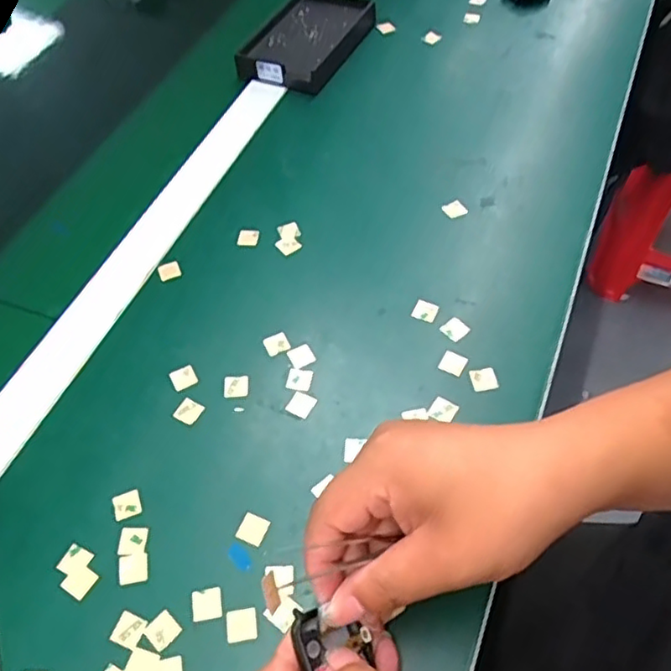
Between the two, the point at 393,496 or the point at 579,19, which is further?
the point at 579,19

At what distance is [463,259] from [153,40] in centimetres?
137.6

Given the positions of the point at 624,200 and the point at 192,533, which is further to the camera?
the point at 624,200

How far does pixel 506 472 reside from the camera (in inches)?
10.48

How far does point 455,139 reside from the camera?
1.739ft

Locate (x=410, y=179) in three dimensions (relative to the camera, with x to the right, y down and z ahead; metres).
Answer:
(0.062, -0.128, 0.513)

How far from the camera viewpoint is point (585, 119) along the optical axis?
578 millimetres

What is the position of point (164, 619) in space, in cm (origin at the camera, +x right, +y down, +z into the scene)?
(-9.2, 15.3, 32.5)

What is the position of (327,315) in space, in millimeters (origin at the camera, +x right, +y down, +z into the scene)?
(-6, -14, 440)

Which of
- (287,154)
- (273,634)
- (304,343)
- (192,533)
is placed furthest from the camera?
(287,154)

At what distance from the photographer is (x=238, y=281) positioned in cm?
46.2

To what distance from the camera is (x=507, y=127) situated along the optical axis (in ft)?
1.788

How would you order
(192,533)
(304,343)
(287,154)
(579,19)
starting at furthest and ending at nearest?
1. (579,19)
2. (287,154)
3. (304,343)
4. (192,533)

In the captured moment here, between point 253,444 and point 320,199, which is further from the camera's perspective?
point 320,199

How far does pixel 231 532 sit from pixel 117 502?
2.86 inches

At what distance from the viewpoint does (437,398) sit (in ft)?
1.299

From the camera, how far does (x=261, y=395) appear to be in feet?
1.325

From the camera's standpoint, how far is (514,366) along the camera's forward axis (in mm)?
410

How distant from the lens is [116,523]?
357mm

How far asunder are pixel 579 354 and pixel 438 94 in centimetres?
77.5

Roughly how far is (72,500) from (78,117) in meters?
1.944

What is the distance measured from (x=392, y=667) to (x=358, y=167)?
0.384 m

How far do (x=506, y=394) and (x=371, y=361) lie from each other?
9.0 centimetres
